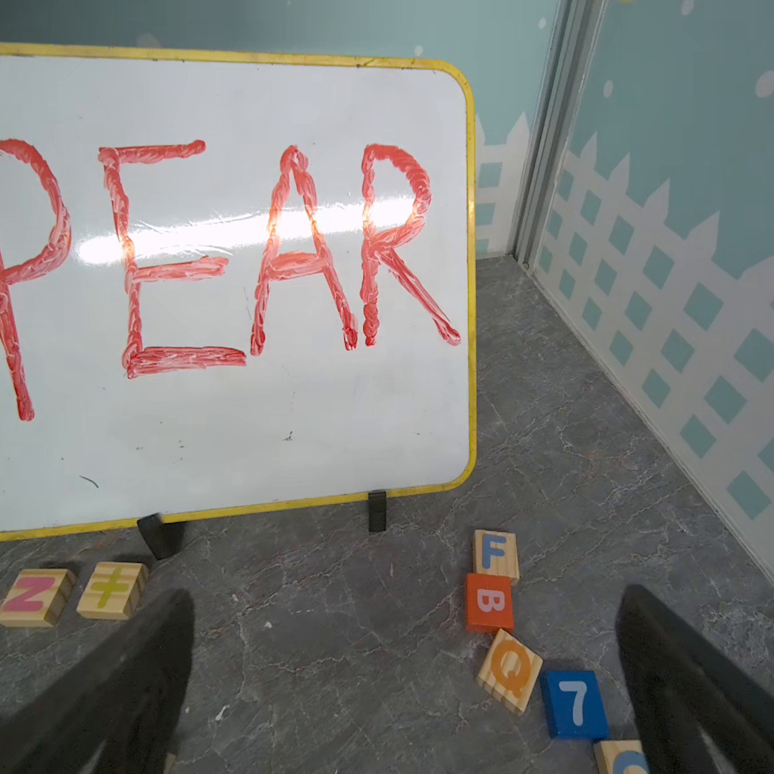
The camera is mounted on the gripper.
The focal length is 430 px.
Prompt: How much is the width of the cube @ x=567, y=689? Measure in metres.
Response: around 0.035 m

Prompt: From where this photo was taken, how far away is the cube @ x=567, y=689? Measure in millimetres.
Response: around 257 mm

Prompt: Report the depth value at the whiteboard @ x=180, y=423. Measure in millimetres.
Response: around 304 mm

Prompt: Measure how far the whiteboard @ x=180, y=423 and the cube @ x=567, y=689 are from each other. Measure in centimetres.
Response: around 29.5 cm

